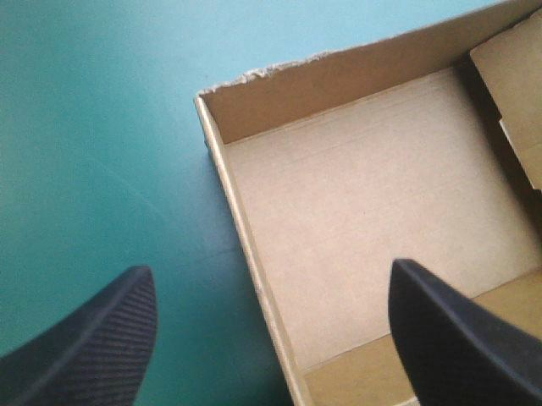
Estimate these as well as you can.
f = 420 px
Query: Which direction, left or right, aligns the end effector with the box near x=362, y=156?
Result: Right.
